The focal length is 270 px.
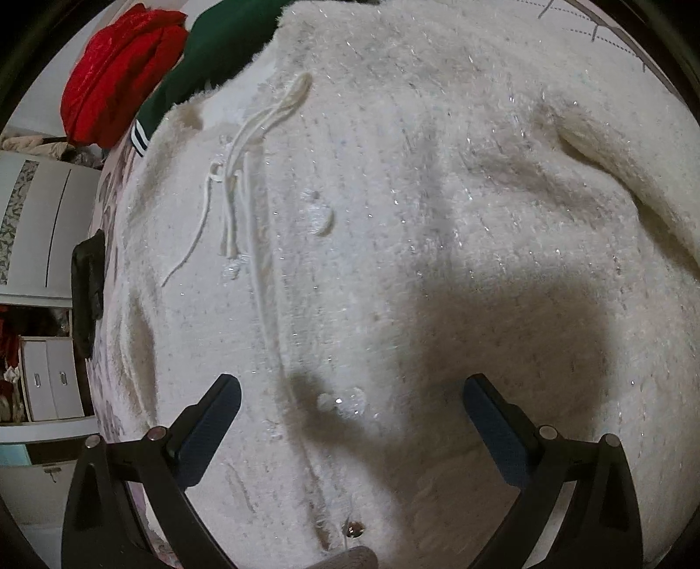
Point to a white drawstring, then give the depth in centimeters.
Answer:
(229, 181), 18.2 centimeters

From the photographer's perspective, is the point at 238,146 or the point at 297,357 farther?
the point at 238,146

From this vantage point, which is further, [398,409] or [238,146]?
[238,146]

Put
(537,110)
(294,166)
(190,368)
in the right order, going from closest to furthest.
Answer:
(537,110), (294,166), (190,368)

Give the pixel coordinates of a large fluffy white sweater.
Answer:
[416, 228]

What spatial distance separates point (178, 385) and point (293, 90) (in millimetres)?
273

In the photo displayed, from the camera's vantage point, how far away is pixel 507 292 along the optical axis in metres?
0.104

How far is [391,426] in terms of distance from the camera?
0.396ft

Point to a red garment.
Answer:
(117,70)

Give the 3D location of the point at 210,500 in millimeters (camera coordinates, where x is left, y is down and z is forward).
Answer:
(137, 197, 170)

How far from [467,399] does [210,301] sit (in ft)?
0.593

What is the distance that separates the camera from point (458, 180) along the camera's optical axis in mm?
115

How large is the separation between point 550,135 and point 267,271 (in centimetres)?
18.2

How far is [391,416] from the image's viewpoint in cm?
12.1

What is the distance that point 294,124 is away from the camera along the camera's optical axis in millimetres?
159

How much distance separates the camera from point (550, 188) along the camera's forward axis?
0.095m

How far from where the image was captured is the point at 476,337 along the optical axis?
0.361ft

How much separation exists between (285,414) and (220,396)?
67 mm

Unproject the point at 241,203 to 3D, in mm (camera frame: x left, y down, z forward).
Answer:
(81, -66, 173)

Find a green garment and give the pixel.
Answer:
[218,47]

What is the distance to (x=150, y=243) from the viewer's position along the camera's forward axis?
222 millimetres
